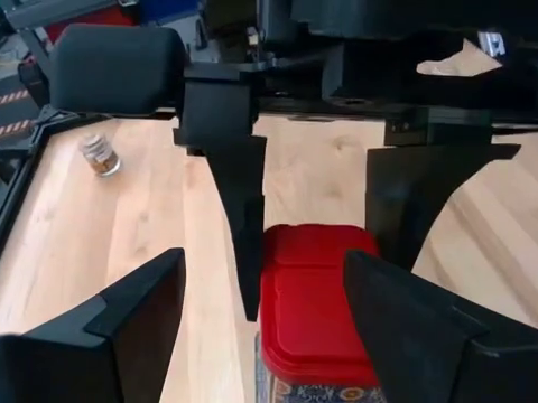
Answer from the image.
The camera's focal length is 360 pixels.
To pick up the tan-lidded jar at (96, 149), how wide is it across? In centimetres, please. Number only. 4
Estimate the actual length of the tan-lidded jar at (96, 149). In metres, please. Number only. 0.06
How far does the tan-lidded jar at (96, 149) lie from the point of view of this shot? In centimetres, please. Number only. 51
